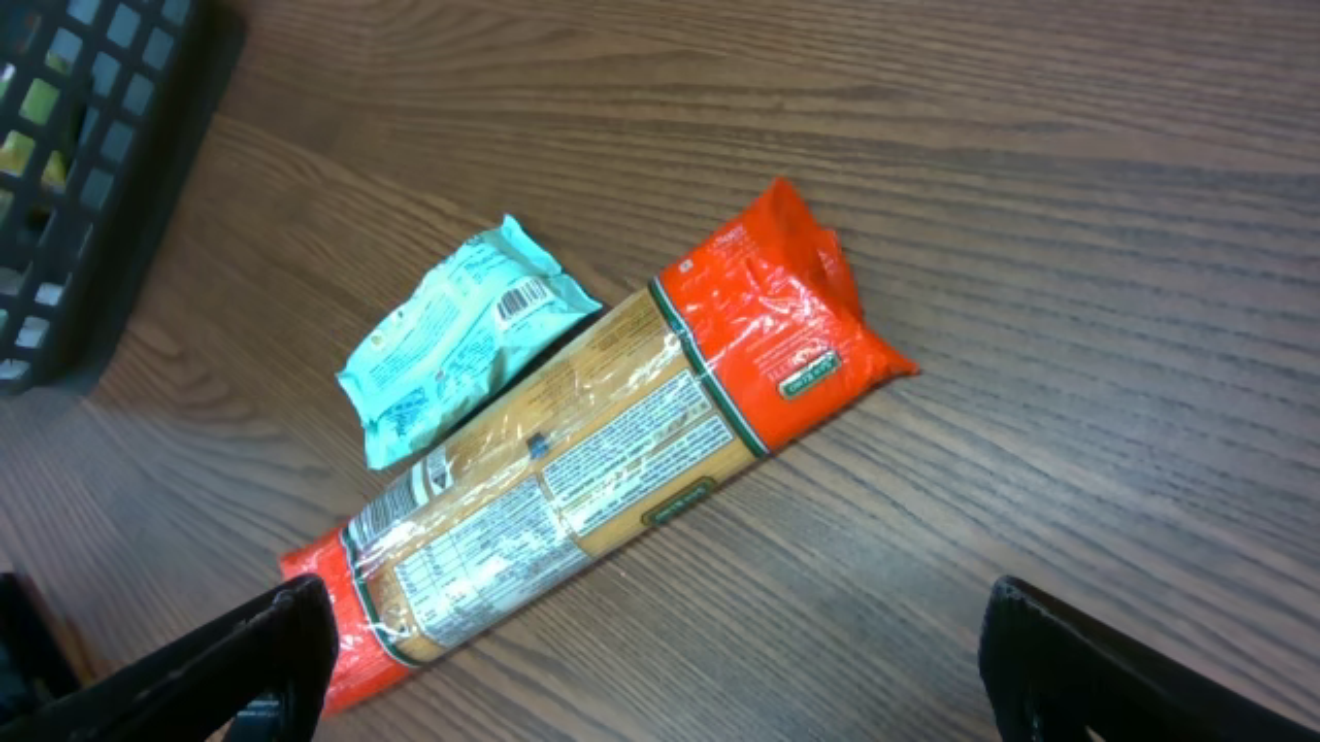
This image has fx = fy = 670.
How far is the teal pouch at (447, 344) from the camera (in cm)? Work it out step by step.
Physical size ≈ 12.5 cm
Endpoints: (360, 416), (553, 258)
Size in pixels = √((553 - 360)² + (416 - 258)²) = 249 px
Depth = focal length · physical size / size in pixels = 670 · 12.5 / 249 = 33.6 cm
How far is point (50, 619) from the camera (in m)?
0.45
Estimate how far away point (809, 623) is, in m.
0.25
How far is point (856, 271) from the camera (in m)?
0.27
